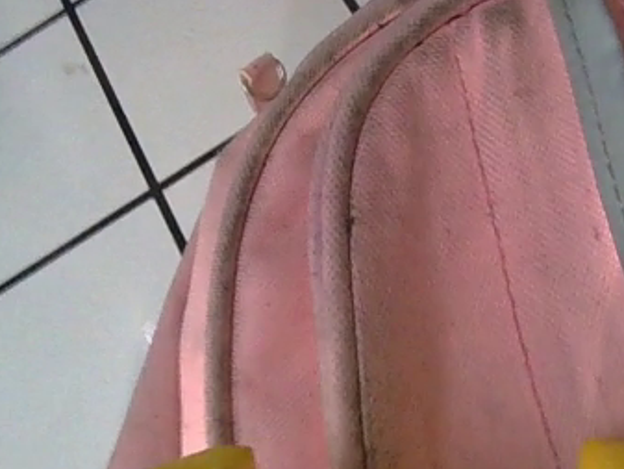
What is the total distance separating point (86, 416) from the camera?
264 mm

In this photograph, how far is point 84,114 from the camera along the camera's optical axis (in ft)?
0.992

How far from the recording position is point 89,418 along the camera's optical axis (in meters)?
0.264

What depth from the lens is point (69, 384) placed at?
27.0 centimetres

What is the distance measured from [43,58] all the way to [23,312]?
108mm

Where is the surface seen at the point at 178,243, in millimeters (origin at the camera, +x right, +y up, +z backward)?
(-48, -3, -273)

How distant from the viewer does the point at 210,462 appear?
3.42 inches

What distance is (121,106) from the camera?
0.298 metres

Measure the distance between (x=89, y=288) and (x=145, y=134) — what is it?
0.203 feet

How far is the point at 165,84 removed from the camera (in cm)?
29.5

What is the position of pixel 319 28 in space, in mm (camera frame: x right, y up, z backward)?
(3, 79, -281)

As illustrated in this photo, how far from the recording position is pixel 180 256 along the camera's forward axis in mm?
271

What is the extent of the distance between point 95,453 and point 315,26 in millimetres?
172

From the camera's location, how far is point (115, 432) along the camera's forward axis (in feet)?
0.851

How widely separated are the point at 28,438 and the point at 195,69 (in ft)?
0.484

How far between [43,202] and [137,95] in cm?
5.5

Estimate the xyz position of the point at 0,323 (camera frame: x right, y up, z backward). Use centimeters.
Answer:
(-11.4, -3.3, -28.6)
